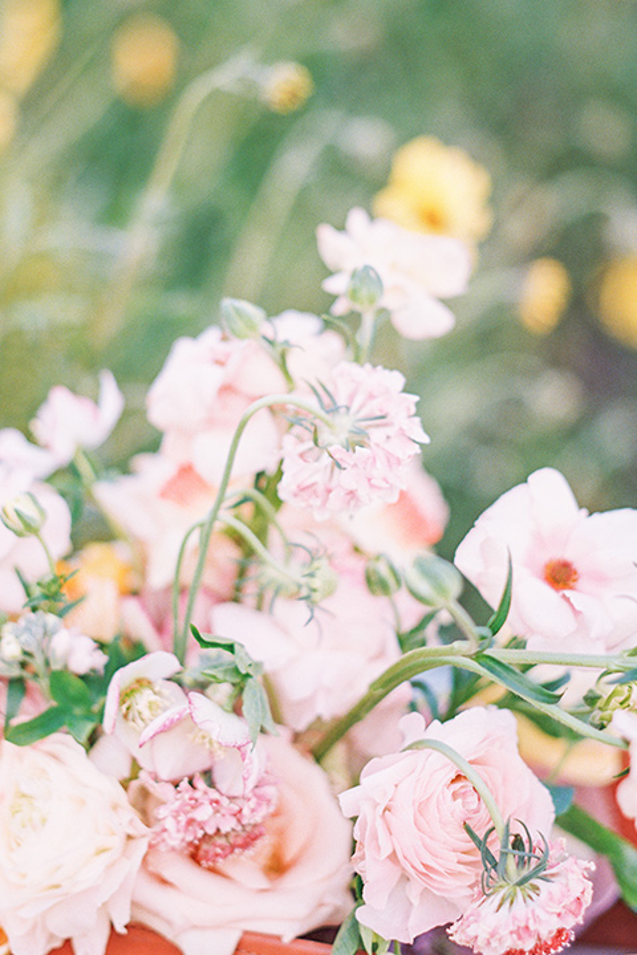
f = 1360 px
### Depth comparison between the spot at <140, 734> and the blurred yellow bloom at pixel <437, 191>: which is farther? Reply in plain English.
I think the blurred yellow bloom at pixel <437, 191>.

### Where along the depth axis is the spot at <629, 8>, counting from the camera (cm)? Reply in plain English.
I'd say 67.2 centimetres.

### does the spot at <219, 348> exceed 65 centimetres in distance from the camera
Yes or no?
No

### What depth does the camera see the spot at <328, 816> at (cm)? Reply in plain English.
Roughly 27.3 centimetres.

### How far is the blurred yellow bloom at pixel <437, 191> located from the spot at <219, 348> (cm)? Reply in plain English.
My estimate is 24.4 centimetres.

